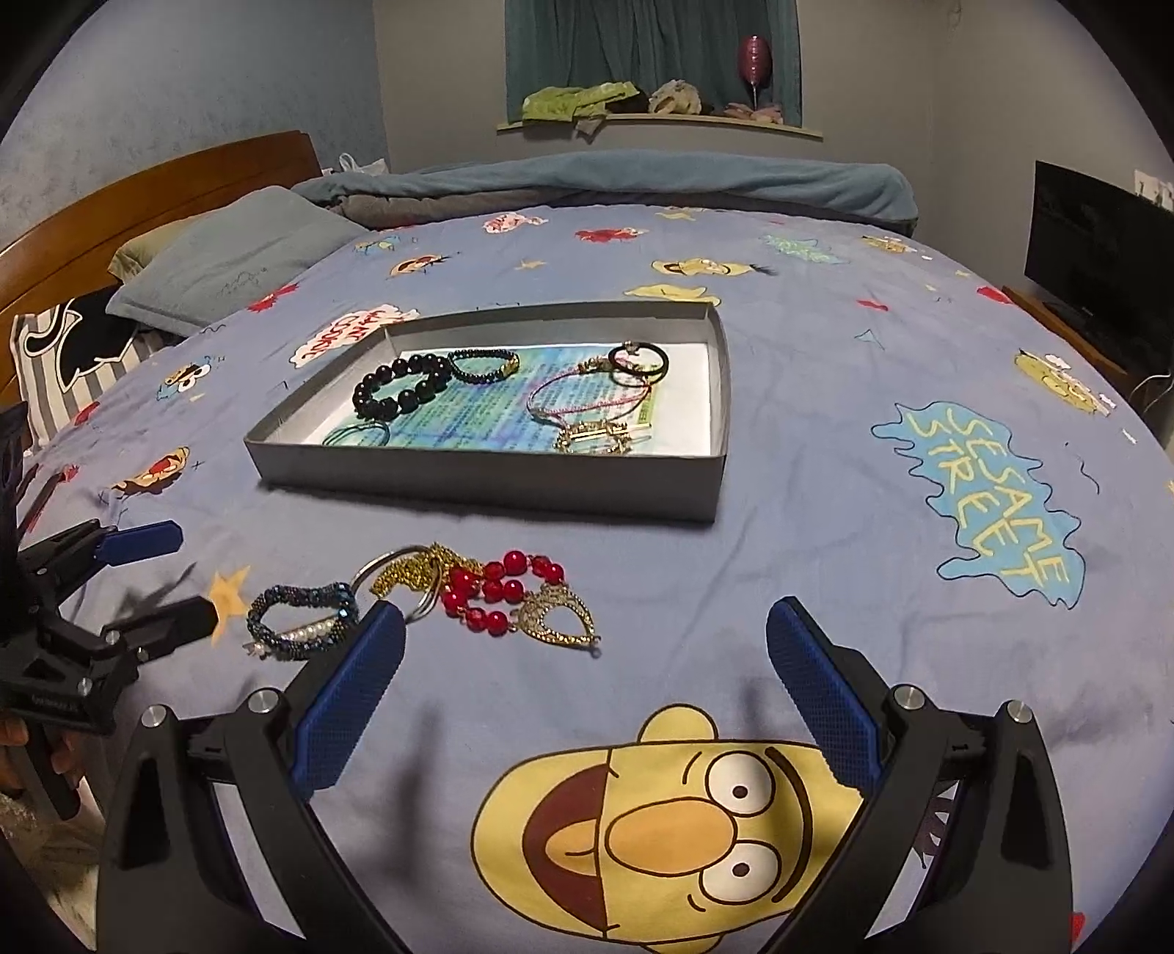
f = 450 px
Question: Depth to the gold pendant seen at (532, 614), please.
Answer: About 15.9 cm

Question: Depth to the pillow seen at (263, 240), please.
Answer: About 80.2 cm

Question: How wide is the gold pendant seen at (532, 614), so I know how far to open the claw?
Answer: About 2.8 cm

